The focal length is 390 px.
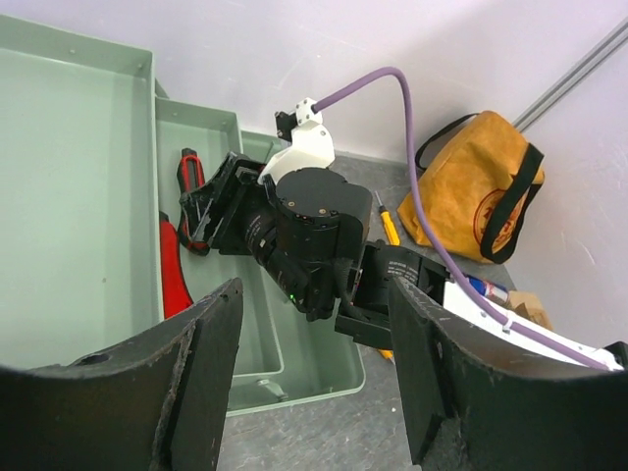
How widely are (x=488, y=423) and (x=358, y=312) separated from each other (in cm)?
23.9

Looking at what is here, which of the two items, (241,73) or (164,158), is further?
(241,73)

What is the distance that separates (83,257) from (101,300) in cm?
4.4

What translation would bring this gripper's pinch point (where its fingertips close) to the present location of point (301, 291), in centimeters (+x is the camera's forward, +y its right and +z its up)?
(16.1, -1.3, -2.5)

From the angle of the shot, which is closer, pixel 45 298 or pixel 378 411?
pixel 45 298

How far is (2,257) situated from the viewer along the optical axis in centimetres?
30.7

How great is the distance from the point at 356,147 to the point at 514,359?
0.91m

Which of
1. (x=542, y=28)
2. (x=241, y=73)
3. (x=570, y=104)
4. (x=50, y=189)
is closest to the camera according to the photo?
(x=50, y=189)

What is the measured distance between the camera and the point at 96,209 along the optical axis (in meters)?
0.36

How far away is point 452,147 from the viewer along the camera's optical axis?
2.696ft

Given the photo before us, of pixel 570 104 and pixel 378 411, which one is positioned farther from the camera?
pixel 570 104

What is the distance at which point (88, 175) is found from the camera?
0.38 meters

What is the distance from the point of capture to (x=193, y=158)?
0.51 meters

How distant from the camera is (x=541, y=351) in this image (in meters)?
0.32

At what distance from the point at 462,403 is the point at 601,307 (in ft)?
3.08

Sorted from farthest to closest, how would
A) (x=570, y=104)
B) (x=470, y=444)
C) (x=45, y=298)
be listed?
(x=570, y=104) → (x=45, y=298) → (x=470, y=444)

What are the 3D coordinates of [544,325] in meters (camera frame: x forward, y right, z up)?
(0.816, 0.480, -0.190)

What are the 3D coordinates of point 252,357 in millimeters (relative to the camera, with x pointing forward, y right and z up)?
(419, -73, -132)

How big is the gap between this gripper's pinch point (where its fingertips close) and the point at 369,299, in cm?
16.5

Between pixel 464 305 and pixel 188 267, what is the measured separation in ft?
0.99

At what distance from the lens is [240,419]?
0.50m

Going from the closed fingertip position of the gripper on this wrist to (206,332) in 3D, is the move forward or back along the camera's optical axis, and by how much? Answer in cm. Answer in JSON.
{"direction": "back", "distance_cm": 4.8}

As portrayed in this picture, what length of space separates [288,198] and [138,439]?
0.22 meters

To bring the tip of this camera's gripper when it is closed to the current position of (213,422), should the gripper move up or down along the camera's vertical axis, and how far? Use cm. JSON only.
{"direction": "down", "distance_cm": 3.3}

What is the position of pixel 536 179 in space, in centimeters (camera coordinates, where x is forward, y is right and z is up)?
(72.1, 40.9, 10.9)

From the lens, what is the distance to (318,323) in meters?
0.59

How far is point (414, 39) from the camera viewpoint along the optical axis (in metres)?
0.72
